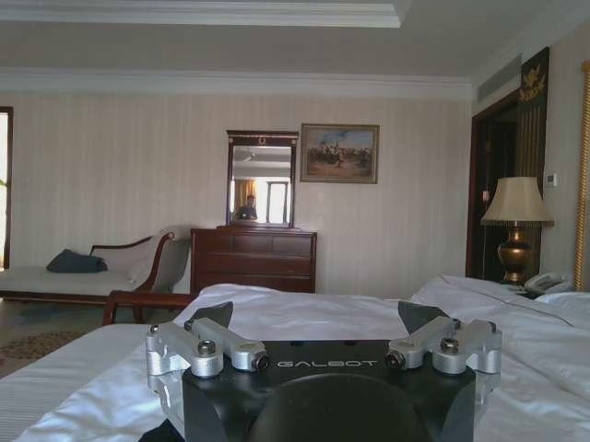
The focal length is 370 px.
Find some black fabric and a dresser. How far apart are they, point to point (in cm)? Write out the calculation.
Black fabric: at (68, 261), depth: about 337.7 cm
Dresser: at (273, 258), depth: about 321.8 cm
Difference in the image plane: about 192.2 cm
Depth difference = 337.7 - 321.8 = 15.9 cm
Distance = sqrt(difference in the image plane^2 + depth difference^2) = sqrt(192.2^2 + 15.9^2) = 192.9 cm
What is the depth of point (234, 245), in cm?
322.3
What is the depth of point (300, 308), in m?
1.429
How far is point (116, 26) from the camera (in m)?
2.777
